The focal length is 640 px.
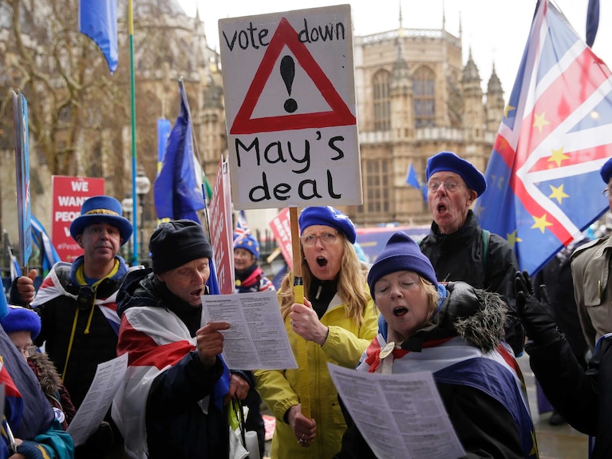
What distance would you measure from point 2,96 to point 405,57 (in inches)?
1693

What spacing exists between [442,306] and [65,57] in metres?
20.9

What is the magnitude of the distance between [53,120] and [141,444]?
18115 millimetres

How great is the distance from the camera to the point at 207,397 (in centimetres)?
280

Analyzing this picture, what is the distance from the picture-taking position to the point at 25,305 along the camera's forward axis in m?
3.74

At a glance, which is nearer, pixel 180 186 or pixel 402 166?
pixel 180 186

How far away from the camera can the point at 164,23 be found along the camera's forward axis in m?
21.3

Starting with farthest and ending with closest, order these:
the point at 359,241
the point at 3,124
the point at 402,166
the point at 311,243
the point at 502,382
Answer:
the point at 402,166, the point at 3,124, the point at 359,241, the point at 311,243, the point at 502,382

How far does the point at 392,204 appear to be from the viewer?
50102mm

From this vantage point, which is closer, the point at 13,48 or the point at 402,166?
the point at 13,48

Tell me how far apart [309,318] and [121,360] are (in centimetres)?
81

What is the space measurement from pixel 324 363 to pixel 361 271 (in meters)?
0.54

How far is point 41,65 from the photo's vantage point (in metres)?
19.8

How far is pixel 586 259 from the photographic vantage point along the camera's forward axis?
355cm

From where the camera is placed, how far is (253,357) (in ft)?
8.47

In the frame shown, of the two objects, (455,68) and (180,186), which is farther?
(455,68)

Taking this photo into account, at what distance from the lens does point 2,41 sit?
868 inches

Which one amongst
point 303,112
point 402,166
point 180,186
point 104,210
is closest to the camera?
point 303,112

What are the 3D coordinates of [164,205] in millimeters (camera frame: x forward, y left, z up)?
(7003, 1554, 263)

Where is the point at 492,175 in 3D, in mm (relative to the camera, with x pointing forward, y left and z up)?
(4766, -1394, 405)

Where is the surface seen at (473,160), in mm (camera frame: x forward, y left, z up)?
(50482, -13252, 5489)

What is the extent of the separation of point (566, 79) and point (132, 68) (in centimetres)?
539

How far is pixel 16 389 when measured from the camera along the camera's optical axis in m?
2.08
